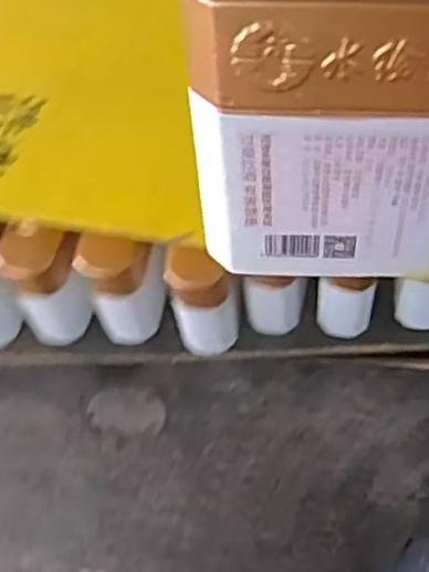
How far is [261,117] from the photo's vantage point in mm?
251

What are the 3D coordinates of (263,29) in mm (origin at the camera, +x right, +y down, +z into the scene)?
(15, -80, 222)

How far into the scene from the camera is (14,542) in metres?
1.144

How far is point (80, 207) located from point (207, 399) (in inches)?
11.63

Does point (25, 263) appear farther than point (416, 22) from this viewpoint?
Yes

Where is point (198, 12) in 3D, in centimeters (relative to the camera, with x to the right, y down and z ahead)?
(-0.5, -8.6, 22.4)

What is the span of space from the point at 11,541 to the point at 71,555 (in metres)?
0.089

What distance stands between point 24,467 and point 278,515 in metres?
0.338

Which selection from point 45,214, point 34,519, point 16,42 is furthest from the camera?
point 34,519

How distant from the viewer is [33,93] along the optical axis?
71.6 cm

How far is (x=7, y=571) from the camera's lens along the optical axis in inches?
48.74

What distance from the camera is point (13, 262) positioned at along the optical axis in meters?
0.666

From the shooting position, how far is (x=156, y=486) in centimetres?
101.5

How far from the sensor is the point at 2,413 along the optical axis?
90.4 centimetres

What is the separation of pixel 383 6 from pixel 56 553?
43.31 inches

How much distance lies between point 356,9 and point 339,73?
2.4cm

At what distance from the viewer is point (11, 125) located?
69.7cm

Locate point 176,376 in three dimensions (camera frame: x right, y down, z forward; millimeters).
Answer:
(-38, 95, 818)

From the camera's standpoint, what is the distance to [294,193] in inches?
11.03

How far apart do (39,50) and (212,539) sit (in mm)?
708

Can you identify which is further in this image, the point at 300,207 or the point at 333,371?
the point at 333,371

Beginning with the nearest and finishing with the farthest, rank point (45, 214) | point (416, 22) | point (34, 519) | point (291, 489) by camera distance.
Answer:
point (416, 22)
point (45, 214)
point (291, 489)
point (34, 519)

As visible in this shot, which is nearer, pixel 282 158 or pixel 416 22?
pixel 416 22
